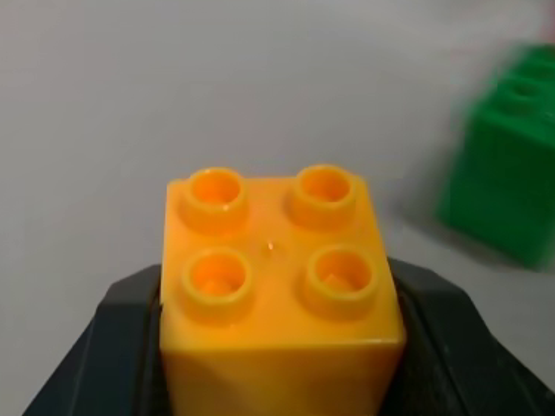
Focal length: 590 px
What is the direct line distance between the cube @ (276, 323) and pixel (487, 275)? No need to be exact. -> ~9 centimeters
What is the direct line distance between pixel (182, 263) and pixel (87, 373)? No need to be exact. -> ~2 centimeters
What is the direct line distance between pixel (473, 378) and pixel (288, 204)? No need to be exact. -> ~4 centimeters
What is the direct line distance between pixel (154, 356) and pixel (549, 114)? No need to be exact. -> ~11 centimeters
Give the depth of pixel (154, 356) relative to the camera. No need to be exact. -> ~7 centimeters
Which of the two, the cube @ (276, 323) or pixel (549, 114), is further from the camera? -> pixel (549, 114)
